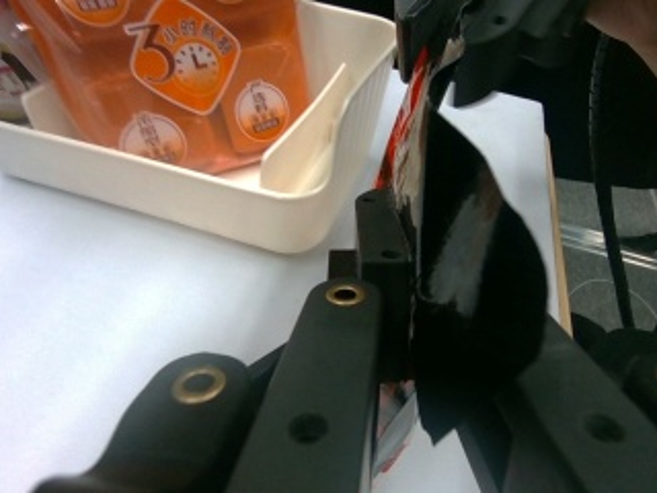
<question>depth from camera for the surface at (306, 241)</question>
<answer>245 millimeters</answer>
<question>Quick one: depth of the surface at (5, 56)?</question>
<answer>247 millimeters</answer>
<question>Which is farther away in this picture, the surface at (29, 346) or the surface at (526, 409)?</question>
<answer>The surface at (29, 346)</answer>
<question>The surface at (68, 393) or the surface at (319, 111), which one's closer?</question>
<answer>The surface at (68, 393)</answer>
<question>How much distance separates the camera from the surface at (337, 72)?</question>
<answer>279 millimeters</answer>
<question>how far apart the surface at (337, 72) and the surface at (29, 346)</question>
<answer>219 millimeters</answer>
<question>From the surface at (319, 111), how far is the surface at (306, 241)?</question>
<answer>77 millimeters</answer>
